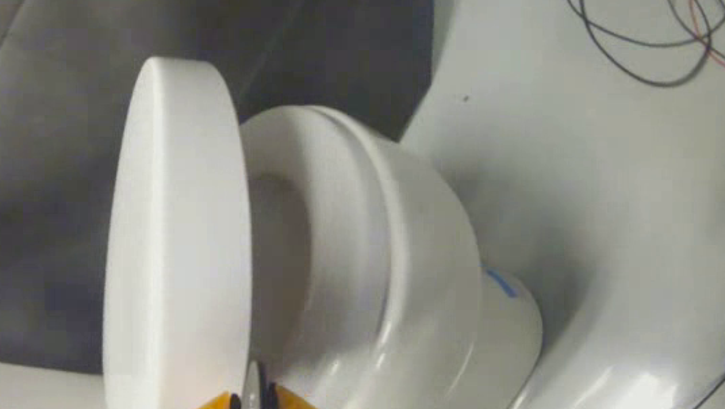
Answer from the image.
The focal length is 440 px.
1. Need the closer of the spot at (433, 99) and the spot at (60, 264) to the camera.
spot at (60, 264)
2. The spot at (84, 68) — depth? I need it in inches. Digits only.
20
3. Given the spot at (452, 142) and the spot at (22, 374), return the one farther from the camera.
spot at (452, 142)
